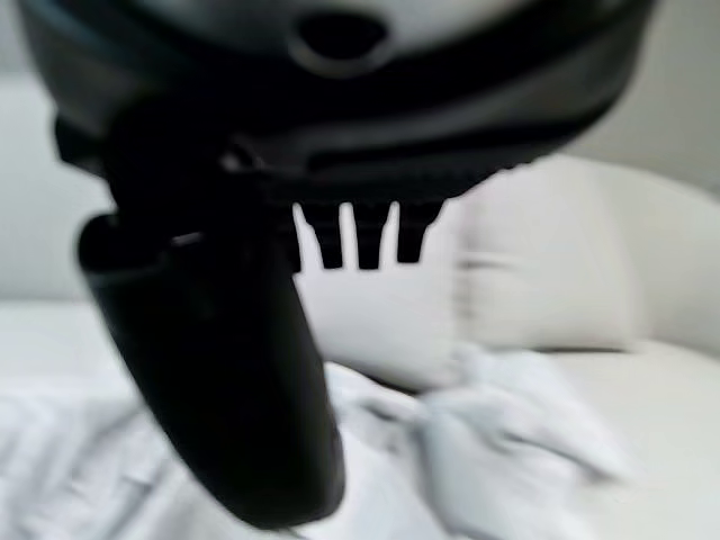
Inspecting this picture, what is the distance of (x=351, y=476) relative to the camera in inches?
10.28

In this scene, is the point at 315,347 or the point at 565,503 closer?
the point at 315,347

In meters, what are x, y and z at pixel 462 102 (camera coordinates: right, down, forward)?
(0.015, -0.026, 0.049)

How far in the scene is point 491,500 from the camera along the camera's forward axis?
242mm

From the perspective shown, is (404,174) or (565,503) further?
(565,503)

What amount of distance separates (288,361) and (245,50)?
4.8 cm

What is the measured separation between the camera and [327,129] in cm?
5.1

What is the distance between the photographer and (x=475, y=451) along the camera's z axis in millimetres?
277

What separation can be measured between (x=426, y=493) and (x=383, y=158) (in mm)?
263

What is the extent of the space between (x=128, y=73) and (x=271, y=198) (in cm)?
2.7

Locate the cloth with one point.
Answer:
[484,451]

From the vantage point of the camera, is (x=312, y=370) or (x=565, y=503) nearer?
(x=312, y=370)

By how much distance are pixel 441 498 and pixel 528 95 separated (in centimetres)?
27.0

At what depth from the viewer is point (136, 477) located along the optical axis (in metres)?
0.244

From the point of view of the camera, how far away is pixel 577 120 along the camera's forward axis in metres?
0.056

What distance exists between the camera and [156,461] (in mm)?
258

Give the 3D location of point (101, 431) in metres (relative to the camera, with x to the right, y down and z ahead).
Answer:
(-0.191, 0.112, 0.253)

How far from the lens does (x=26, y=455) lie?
0.218 meters
